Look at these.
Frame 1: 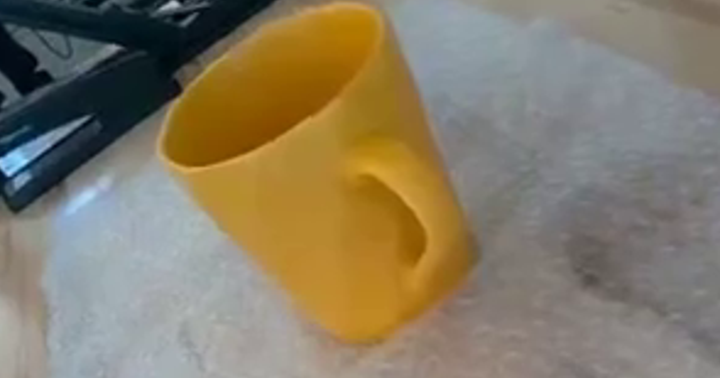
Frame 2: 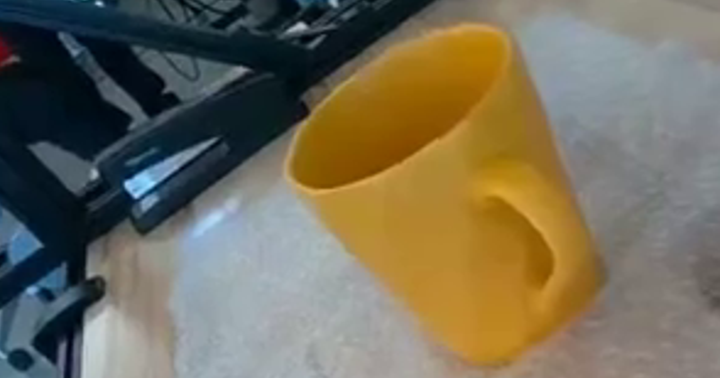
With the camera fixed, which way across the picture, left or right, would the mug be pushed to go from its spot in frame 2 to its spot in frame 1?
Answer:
left
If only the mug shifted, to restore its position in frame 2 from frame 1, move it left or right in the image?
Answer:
right
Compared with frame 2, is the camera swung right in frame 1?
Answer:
yes
